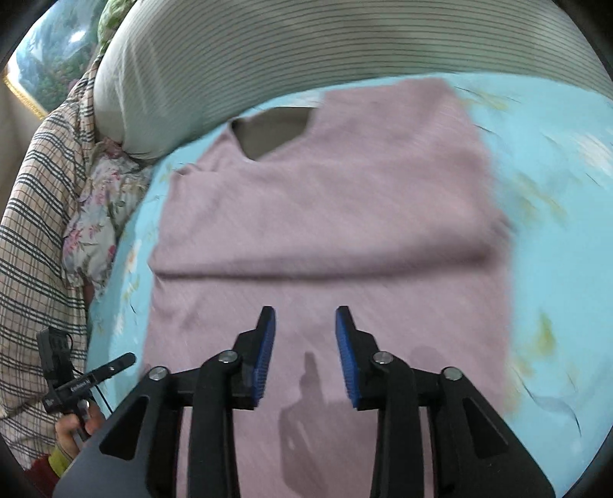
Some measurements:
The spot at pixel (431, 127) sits 7.5 inches from the camera.
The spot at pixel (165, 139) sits 17.1 inches from the camera.
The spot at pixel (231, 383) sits 2.7 inches from the camera.
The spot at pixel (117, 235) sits 19.4 inches from the camera.
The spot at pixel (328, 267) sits 7.9 inches from the camera.
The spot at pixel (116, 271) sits 16.6 inches from the camera.
